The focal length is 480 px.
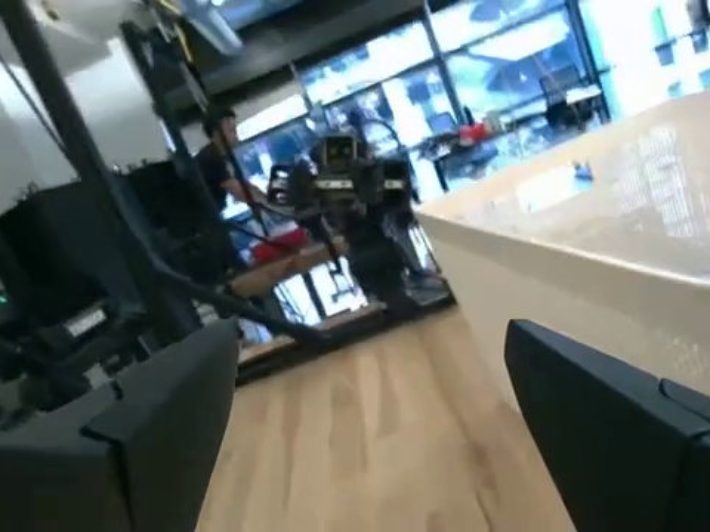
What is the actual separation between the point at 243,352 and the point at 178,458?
86.5 cm

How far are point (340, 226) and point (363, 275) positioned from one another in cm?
10.3

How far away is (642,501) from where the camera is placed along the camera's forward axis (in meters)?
0.069

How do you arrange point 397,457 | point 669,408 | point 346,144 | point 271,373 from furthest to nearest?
1. point 271,373
2. point 346,144
3. point 397,457
4. point 669,408

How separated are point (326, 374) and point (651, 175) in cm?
47.7

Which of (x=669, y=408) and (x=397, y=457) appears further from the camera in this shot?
(x=397, y=457)

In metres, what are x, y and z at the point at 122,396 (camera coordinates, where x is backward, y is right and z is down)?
(-0.067, -0.033, 0.019)

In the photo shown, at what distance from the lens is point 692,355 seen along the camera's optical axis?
0.516 ft

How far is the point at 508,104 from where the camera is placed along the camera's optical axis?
4.307 metres

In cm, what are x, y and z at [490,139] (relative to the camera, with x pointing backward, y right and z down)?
(-420.1, 117.2, -109.7)

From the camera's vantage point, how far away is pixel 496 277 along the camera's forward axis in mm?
301

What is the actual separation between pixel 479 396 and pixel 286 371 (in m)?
0.362

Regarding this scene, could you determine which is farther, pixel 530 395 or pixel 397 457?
pixel 397 457

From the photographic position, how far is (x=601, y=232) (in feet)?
1.651

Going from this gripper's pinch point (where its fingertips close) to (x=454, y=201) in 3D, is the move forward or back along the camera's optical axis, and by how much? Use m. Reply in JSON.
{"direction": "forward", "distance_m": 0.368}

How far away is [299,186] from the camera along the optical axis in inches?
25.43

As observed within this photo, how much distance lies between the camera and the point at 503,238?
10.28 inches

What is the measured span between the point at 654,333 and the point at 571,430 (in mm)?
110

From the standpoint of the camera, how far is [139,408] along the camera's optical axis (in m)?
0.064

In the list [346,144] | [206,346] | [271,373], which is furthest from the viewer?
[271,373]

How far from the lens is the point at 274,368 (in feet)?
2.623

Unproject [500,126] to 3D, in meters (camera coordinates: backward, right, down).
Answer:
(-4.196, 1.261, -1.211)

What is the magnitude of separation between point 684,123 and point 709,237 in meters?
0.117

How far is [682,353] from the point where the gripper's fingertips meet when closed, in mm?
115

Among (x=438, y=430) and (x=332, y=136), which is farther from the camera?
(x=332, y=136)

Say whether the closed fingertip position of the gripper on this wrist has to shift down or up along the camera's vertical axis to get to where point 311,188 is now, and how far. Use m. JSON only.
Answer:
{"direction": "up", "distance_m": 0.123}

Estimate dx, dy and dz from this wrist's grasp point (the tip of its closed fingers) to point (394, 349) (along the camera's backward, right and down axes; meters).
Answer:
(-0.586, 0.049, 0.102)
